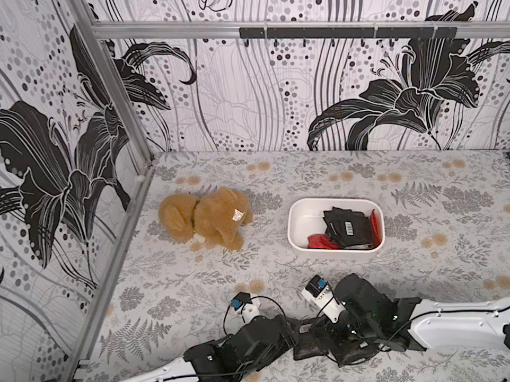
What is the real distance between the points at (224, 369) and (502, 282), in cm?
69.6
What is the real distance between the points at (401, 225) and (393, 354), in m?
0.348
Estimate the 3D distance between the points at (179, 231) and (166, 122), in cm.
38.0
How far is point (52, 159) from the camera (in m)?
0.825
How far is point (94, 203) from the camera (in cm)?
99.0
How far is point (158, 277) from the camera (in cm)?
97.5
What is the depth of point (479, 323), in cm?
51.9
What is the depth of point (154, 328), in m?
0.892
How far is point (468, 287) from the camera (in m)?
0.941
